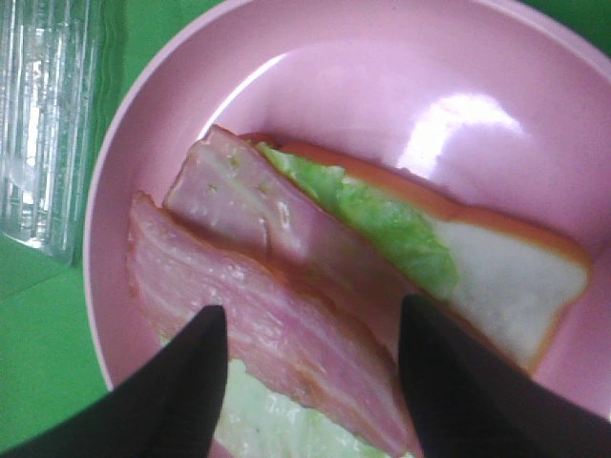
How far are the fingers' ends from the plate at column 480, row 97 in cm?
9 cm
